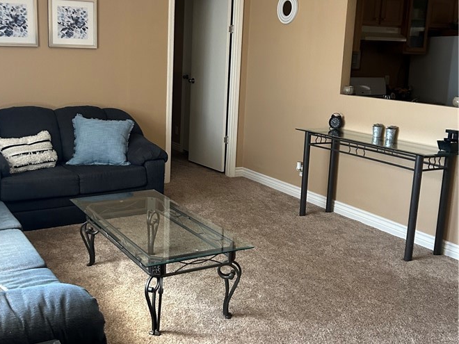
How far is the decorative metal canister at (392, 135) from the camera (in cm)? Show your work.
Opposite edges: (392, 125), (390, 147)
Real span ≈ 16.7 cm
Apparent span = √((392 − 390)² + (147 − 125)²) = 22 px
Focal length ≈ 530 px
Depth = focal length × real span / apparent span = 530 × 16.7 / 22 = 402.3 cm
